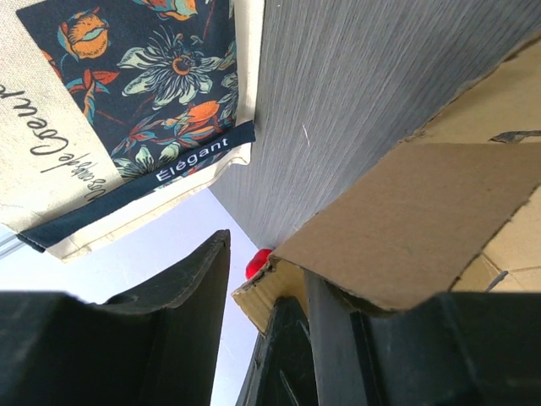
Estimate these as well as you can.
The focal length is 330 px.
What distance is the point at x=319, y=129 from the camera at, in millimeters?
295 millimeters.
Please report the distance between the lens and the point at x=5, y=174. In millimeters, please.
217 millimeters.
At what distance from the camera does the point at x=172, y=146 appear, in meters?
0.326 meters.
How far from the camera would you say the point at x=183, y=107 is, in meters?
0.288 meters.
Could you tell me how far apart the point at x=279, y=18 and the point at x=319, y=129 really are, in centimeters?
9.5 centimeters.
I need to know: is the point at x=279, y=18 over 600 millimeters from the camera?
No.
